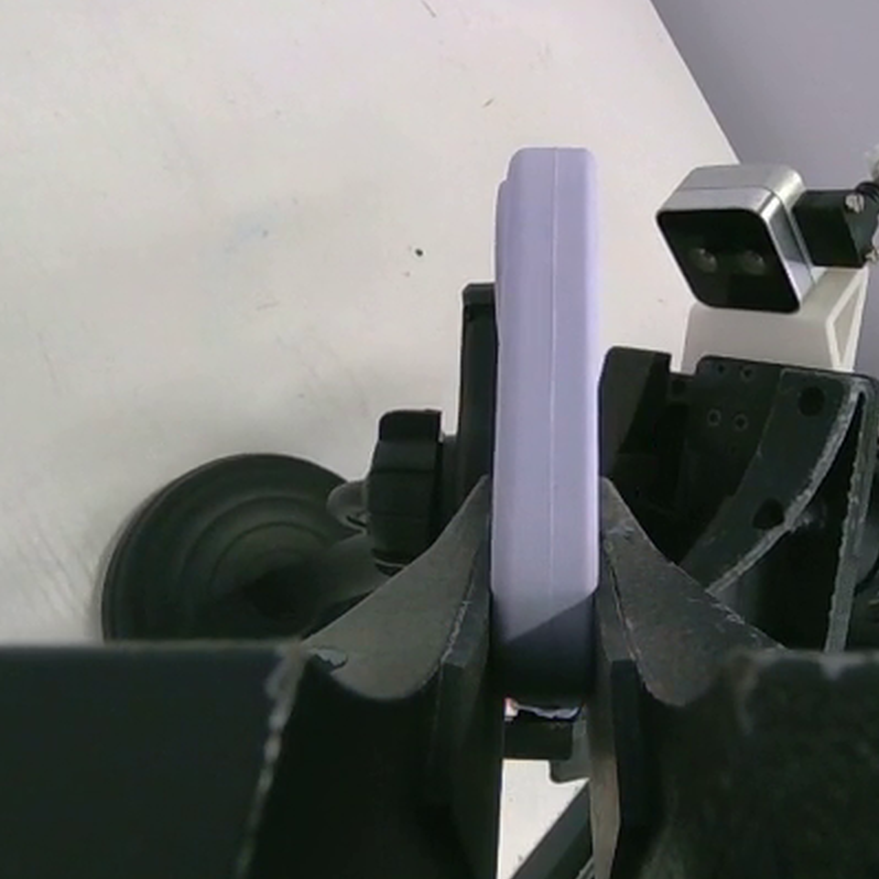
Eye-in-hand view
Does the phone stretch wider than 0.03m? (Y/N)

N

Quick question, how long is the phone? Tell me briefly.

The overall length of the phone works out to 0.073m.

